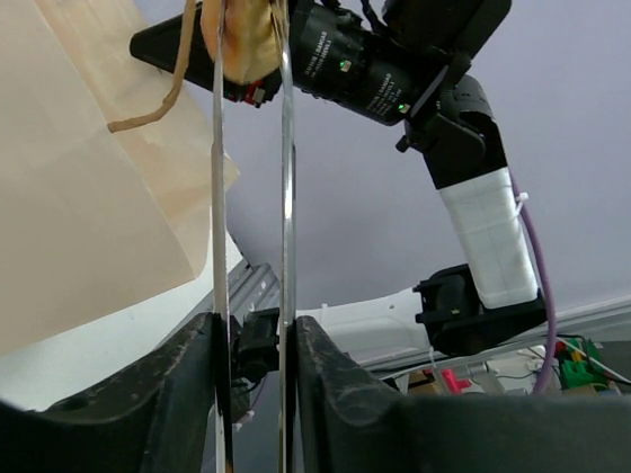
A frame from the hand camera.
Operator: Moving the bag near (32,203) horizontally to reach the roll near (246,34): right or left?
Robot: right
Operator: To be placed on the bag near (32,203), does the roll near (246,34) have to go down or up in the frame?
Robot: down
